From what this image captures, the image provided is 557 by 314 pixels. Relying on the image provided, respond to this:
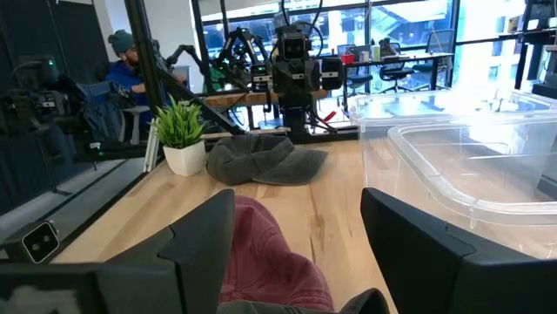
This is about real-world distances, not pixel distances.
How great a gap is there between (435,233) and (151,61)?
2.539 feet

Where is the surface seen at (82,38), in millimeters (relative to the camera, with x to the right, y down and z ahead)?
(-2216, -1347, 3187)

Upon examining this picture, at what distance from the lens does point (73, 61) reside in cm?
308.1

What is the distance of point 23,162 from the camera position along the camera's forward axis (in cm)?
255.3

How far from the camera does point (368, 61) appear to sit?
4345mm

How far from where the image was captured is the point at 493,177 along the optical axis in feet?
1.12

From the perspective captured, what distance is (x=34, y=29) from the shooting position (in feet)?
8.93

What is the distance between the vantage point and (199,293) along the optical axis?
0.07 m

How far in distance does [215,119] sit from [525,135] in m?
0.64

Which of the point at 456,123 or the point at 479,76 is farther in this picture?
the point at 479,76

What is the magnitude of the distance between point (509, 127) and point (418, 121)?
0.10m

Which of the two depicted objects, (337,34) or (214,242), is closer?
(214,242)

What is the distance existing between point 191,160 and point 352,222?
0.38m

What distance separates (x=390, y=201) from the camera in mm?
93

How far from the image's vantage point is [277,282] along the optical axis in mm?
293

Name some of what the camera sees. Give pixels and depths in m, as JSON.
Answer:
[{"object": "maroon cap", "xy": [265, 253], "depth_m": 0.312}]

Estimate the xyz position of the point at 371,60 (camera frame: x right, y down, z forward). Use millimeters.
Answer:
(1453, -1494, 4363)

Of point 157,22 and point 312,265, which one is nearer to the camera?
point 312,265
